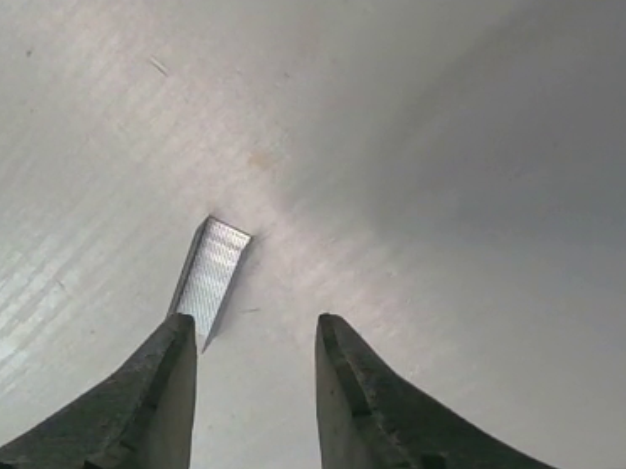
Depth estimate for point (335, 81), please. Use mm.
Approx. 155 mm.
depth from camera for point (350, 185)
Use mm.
Approx. 164 mm.
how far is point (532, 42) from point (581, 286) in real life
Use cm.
Approx. 5.4 cm.
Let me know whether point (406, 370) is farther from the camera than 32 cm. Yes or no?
No.
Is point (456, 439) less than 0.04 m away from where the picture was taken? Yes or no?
No.
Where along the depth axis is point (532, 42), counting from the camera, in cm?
Approx. 14.3 cm.
